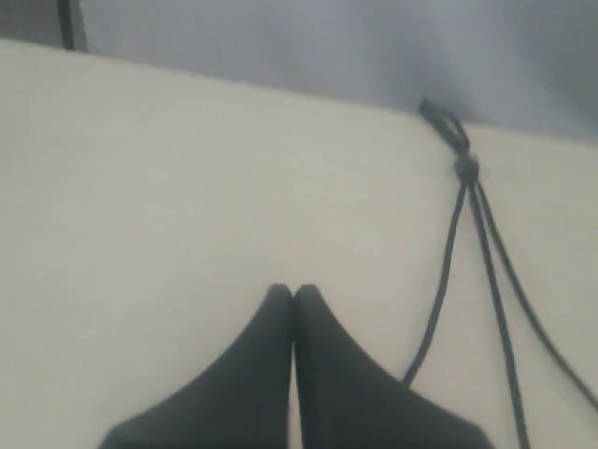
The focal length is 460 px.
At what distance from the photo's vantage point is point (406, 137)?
21.43 inches

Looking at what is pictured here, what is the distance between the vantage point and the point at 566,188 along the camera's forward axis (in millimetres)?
533

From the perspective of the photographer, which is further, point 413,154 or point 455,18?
point 455,18

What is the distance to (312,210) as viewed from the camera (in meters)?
0.448

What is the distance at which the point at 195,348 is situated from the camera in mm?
337

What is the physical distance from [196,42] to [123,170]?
30.8 cm

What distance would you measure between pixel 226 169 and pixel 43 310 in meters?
0.202

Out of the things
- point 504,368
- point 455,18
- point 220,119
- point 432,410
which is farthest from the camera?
point 455,18

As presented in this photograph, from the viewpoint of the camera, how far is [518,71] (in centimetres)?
73.5

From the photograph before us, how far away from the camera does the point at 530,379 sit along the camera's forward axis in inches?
14.94

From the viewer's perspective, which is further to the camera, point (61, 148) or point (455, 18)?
point (455, 18)

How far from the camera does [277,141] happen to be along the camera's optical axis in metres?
0.500

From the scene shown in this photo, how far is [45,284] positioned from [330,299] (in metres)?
0.222

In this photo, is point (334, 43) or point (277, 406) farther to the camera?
point (334, 43)

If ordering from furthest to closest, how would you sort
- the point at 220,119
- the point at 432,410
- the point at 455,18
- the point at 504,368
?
the point at 455,18
the point at 220,119
the point at 504,368
the point at 432,410

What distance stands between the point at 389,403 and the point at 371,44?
0.683 metres

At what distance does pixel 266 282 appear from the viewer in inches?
15.21

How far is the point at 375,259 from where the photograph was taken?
42.4cm

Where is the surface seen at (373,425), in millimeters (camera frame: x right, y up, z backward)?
(9, -27, -57)

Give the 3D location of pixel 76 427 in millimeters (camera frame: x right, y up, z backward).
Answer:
(-138, -139, -290)

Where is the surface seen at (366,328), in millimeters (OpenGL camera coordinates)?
(57, -102, -378)

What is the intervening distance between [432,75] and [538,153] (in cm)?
23.4

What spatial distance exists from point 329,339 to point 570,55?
794mm
